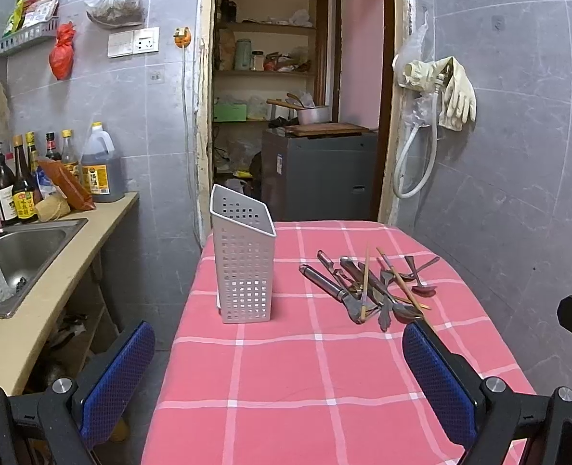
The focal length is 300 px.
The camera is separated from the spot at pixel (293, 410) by 26.4 cm.
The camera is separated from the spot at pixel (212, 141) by 96.5 cm.
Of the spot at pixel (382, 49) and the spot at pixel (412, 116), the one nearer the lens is the spot at pixel (412, 116).
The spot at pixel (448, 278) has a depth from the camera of 49.4 cm.
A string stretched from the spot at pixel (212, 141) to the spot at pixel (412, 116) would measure 68.9 cm.
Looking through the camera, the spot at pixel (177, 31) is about 70.5 cm away.
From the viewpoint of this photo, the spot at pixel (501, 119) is 65.8 cm away.
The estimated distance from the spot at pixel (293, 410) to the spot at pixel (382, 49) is 162.4 cm.
